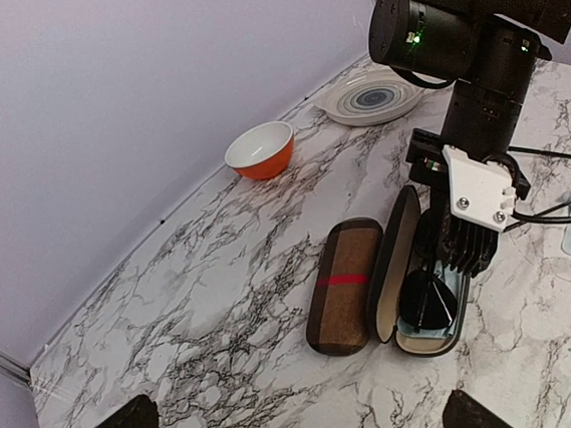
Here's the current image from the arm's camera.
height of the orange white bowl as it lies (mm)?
56 mm.
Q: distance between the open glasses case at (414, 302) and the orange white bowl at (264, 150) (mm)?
376 mm.
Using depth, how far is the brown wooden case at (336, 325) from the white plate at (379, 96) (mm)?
452 mm.
